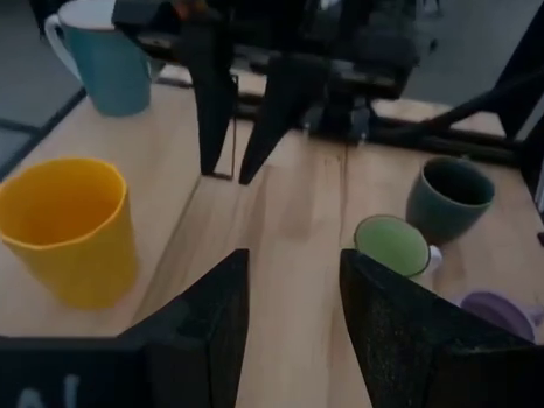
Prompt: How should I move, left or right, to get my gripper in line with the pale teal-white mug at column 98, row 54?
Response: Left

Prompt: What's the approach distance from the fingertips to the orange-yellow mug at column 60, row 213?
Response: About 18.5 cm

Prompt: what's the side-to-side gap from the fingers to the orange-yellow mug at column 60, row 213
Response: Left by 17.7 cm

Prompt: How far in front of the end effector tip, along its axis, is the pale teal-white mug at column 98, row 54?
Response: About 35.1 cm

Prompt: Tell me whether the hand should shift up or down, as the wrist camera sees it, to point at the pale teal-white mug at column 98, row 54.
Response: Up

